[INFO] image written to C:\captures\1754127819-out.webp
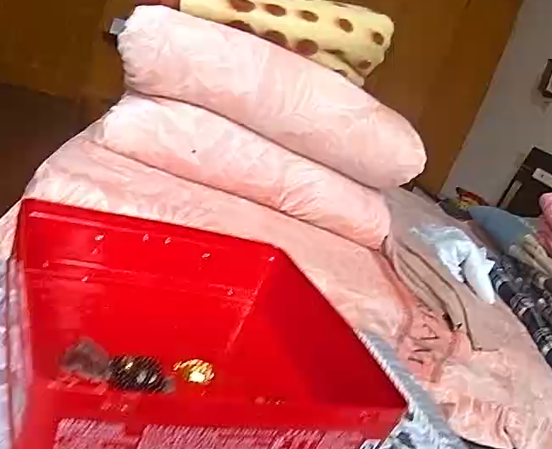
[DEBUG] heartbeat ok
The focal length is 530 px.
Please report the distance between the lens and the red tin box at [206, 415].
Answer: Somewhere near 0.25 metres.
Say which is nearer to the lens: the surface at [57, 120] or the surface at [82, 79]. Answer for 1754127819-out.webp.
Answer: Should be the surface at [57, 120].
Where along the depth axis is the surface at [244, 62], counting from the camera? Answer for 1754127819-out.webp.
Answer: Depth: 0.97 metres.
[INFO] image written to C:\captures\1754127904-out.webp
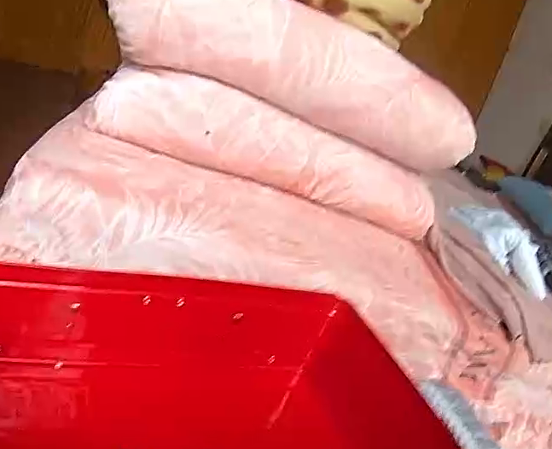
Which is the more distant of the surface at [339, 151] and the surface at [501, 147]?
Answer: The surface at [501, 147], by depth.
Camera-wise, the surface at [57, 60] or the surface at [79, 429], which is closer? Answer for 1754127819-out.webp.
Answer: I'd say the surface at [79, 429].
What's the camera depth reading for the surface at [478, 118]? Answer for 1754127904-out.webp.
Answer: The surface at [478, 118] sits about 3.47 metres away.
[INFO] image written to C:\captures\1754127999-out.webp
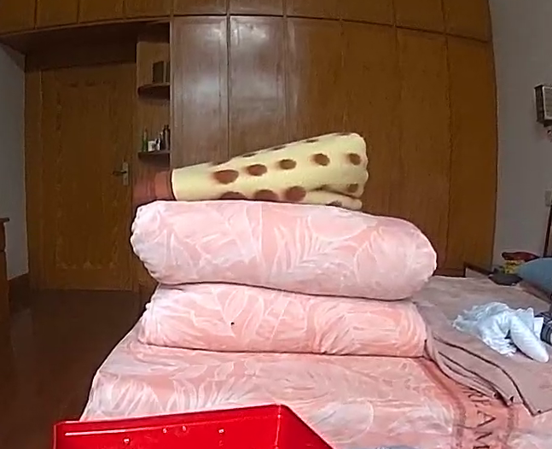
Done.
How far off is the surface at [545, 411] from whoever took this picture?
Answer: Estimated at 0.91 metres.
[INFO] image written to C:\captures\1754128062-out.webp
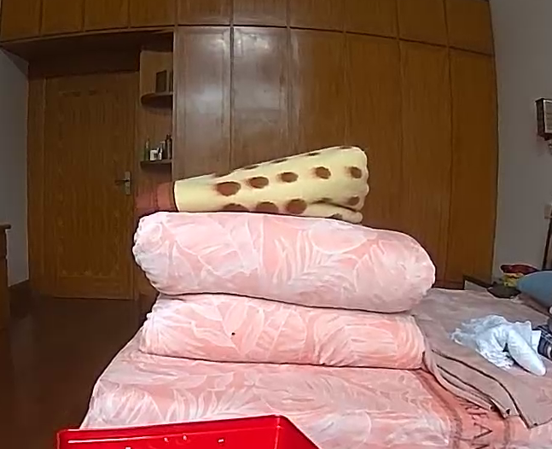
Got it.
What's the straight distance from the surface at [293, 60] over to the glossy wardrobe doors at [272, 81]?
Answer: Just about 0.22 metres.
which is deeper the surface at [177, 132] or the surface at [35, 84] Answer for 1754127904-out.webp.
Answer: It would be the surface at [35, 84].
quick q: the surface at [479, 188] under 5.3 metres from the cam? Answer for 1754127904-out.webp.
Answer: yes
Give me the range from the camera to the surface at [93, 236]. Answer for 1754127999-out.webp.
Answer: I'd estimate 4.03 metres.
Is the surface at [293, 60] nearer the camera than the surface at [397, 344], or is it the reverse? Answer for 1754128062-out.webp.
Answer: The surface at [397, 344] is closer.
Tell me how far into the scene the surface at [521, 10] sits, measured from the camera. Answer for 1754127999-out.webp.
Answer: 3.13 metres, roughly.
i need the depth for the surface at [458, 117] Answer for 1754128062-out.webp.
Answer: About 3.66 metres.
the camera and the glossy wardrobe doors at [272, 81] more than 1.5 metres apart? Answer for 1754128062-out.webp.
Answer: yes
